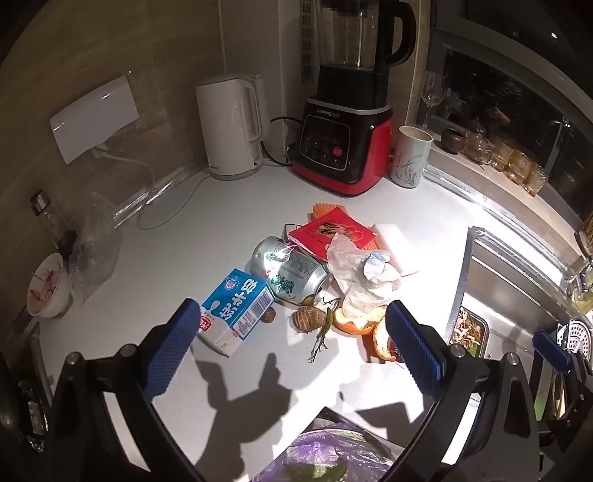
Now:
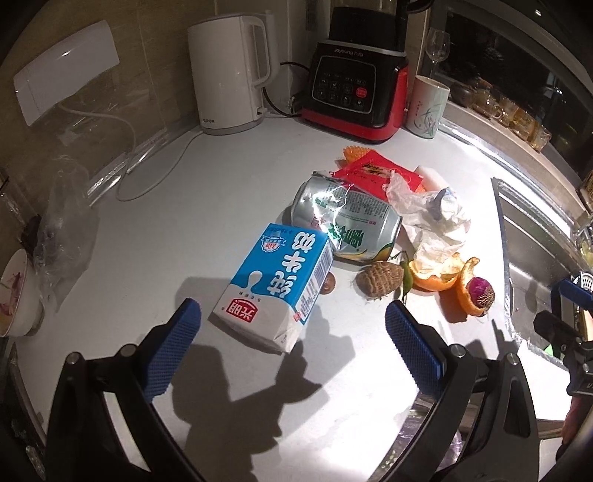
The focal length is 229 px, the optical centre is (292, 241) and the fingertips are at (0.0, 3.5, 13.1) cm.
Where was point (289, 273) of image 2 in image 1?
[234, 305]
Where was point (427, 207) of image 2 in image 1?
[358, 266]
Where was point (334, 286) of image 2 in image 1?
[274, 318]
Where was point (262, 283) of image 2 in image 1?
[218, 308]
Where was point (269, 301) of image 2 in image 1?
[218, 321]
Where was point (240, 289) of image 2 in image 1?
[205, 310]
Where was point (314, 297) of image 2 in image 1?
[253, 323]
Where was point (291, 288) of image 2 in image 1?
[232, 315]
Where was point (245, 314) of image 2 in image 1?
[204, 326]
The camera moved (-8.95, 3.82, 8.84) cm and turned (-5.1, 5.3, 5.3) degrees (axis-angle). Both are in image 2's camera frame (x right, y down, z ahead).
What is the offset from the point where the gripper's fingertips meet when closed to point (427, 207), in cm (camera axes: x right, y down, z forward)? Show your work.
In image 1: (358, 266)
Lens distortion: too large to triangulate
Estimated depth ≈ 22.8 cm
Right of the camera ≈ 15.5 cm
Down from the camera ≈ -3.9 cm
From the fingertips = (right, down, depth) − fingertips = (15.5, -3.9, 22.8) − (0.0, 3.5, 13.1) = (15.5, -7.4, 9.7) cm
Is that point where the fingertips would close? no
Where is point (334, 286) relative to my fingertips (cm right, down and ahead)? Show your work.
In image 1: (274, 318)
Lens distortion: small
With the camera's turn undone = (274, 318) rotated by (5.1, -5.3, -5.3) degrees = (259, 299)
Shift in x = 259 − 334 = -75 px
Pixels from centre = 259 − 292 = -33 px
Depth = (focal length × move right − pixels from centre × move ahead) / shift = (229 × (-8.95) − (-33) × 8.84) / (-75) = (-2049.55 − (-291.72)) / (-75) = -1757.83 / (-75) = 23.4 cm
Right of the camera = (x − centre x) × depth / focal length = (334 − 292) × 23.4 / 229 = 4.3 cm
Down from the camera = (y − centre y) × depth / focal length = (286 − 241) × 23.4 / 229 = 4.6 cm
From the fingertips = (right, down, depth) − fingertips = (4.3, 4.6, 23.4) − (0.0, 3.5, 13.1) = (4.3, 1.1, 10.3) cm
Is that point where the fingertips would close? no
